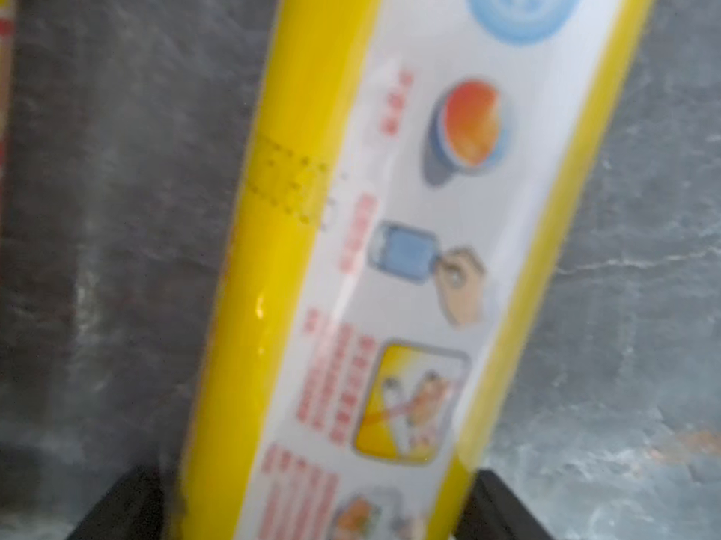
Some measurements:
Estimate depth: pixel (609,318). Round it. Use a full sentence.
The distance from the camera to pixel (609,318) is 4 inches.
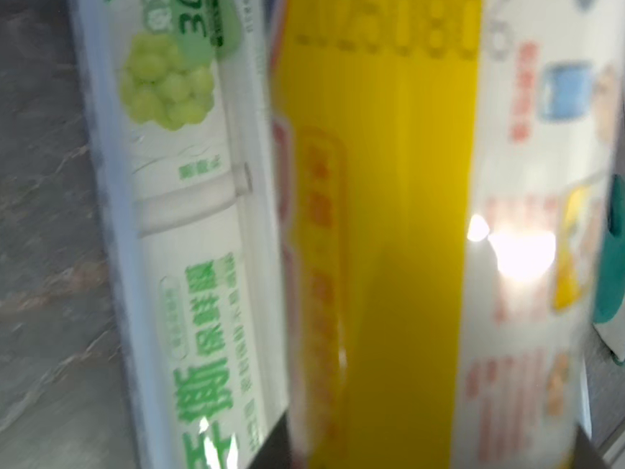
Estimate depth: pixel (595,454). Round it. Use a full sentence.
The distance from the camera to pixel (595,454) is 3 inches.
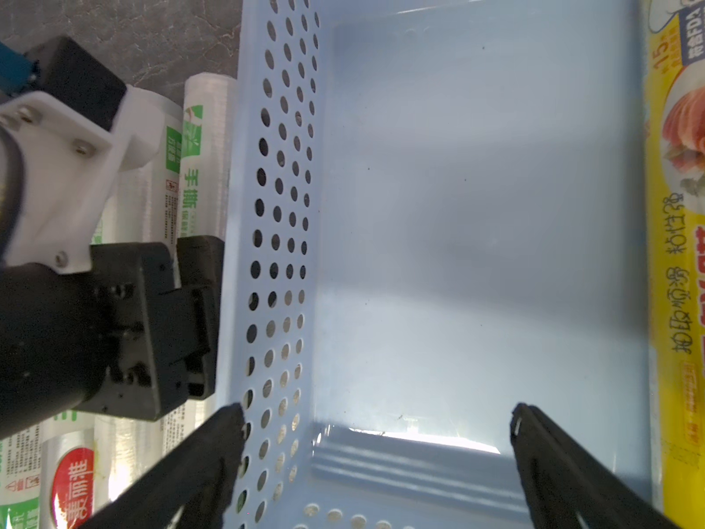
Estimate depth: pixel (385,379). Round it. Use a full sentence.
The distance from the camera to pixel (385,379) is 8 inches.
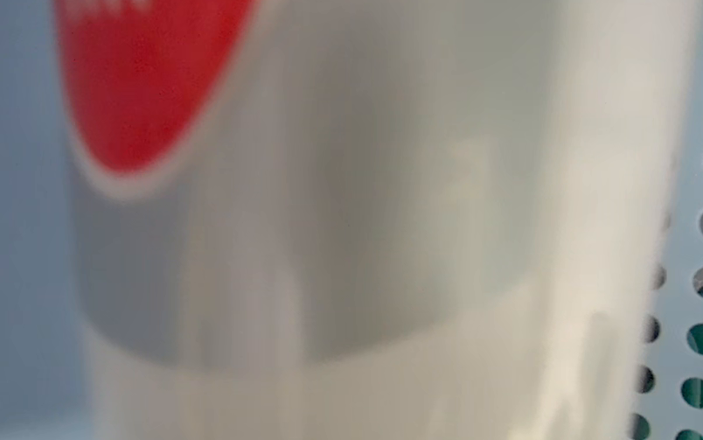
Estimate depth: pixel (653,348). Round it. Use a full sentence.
The distance from the camera to pixel (653,348) is 7 inches.
